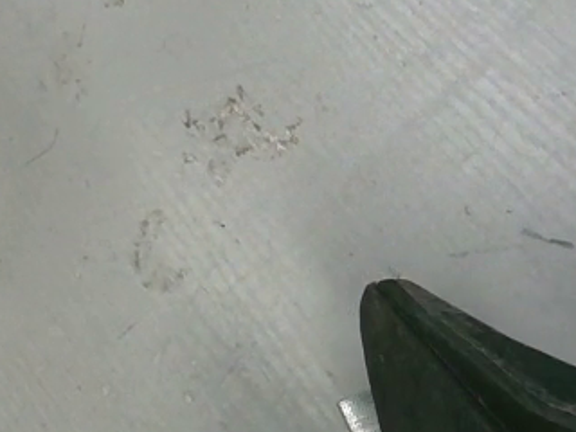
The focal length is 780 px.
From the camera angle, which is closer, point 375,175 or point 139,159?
point 375,175

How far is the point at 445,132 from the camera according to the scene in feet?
0.708

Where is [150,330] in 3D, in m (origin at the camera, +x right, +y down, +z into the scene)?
(-0.044, 0.036, 0.245)

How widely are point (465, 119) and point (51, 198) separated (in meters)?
0.136

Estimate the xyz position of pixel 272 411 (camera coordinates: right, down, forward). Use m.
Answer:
(-0.005, 0.057, 0.231)

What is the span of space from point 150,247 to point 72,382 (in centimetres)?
5.4

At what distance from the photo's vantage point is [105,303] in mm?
251

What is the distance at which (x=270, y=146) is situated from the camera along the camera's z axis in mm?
233

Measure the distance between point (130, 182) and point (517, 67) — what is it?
0.391 ft

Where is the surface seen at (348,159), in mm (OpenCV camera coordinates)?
(16, -16, 225)

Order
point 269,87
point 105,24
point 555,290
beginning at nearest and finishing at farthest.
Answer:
1. point 555,290
2. point 269,87
3. point 105,24

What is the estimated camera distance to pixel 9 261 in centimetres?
26.4

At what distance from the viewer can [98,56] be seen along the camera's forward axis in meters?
0.254

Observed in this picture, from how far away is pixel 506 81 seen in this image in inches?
8.31

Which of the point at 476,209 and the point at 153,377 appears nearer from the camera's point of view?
the point at 476,209

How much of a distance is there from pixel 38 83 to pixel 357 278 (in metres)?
0.129

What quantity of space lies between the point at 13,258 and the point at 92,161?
0.153 ft

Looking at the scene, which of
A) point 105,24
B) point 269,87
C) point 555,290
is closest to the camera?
point 555,290

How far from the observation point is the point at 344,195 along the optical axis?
0.738 ft

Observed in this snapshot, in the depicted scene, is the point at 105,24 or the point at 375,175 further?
the point at 105,24

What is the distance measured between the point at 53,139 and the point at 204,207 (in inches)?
2.47

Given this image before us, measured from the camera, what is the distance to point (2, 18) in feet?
0.880

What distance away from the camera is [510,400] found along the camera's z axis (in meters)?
0.092
